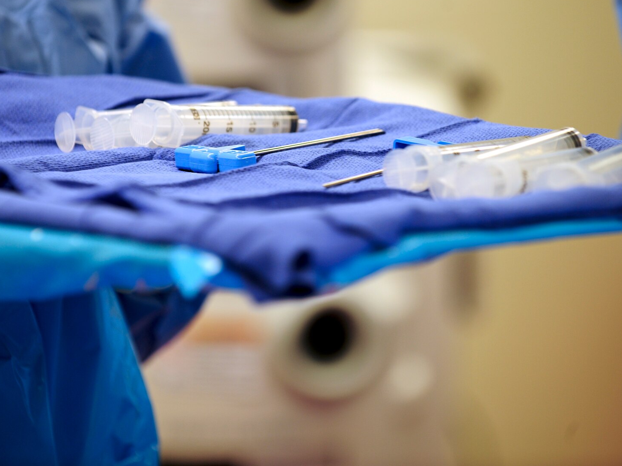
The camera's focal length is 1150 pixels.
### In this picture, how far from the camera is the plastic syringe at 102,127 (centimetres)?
About 80.5 centimetres.

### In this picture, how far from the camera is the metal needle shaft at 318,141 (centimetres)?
About 77.8 centimetres.

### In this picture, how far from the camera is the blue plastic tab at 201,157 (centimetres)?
About 72.5 centimetres.

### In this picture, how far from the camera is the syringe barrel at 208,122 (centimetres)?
About 81.5 centimetres.

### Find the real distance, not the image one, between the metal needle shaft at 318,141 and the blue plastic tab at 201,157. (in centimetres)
About 9.3 centimetres.

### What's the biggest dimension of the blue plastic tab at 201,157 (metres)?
About 0.050 metres.

